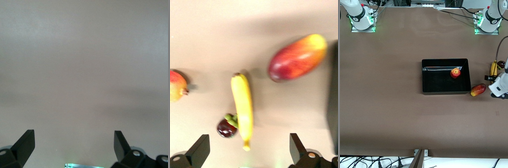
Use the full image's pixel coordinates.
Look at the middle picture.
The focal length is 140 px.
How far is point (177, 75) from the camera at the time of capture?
339 millimetres

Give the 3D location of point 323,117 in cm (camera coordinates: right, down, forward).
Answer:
(19.2, 9.2, 36.7)

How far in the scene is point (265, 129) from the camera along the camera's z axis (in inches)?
16.77

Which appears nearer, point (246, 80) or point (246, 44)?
point (246, 44)

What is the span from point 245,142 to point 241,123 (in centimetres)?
4.8

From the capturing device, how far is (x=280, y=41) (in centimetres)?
27.7

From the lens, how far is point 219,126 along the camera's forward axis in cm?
38.7

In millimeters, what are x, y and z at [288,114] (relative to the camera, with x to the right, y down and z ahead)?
(97, 85, 379)

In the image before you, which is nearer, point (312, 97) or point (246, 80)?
point (246, 80)

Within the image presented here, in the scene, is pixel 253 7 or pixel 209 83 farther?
pixel 209 83

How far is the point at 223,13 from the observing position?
0.870 feet

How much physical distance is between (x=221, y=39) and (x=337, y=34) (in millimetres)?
234

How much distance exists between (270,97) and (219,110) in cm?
16.2

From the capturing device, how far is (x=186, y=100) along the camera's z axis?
408 mm

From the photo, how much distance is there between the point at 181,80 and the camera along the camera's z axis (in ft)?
1.11

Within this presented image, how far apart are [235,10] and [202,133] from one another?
1.368 ft

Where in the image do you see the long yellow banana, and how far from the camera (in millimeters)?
[242,106], 338 millimeters

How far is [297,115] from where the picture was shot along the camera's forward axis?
14.86 inches
